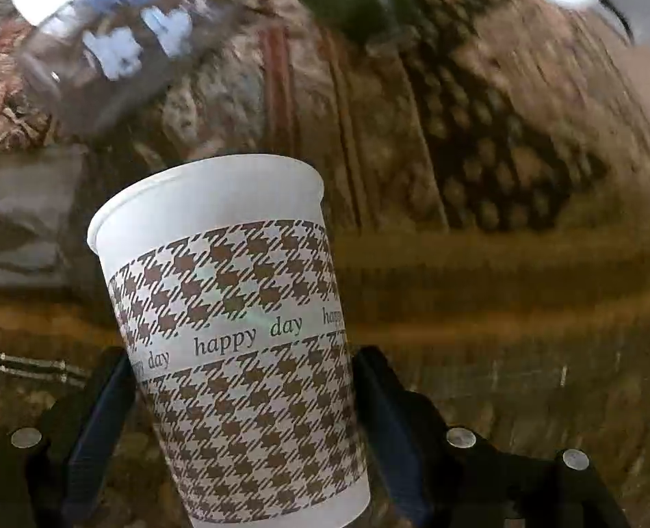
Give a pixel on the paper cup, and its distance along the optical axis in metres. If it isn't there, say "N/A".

236,351, 0.09 m

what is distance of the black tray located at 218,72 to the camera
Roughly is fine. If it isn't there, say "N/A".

N/A

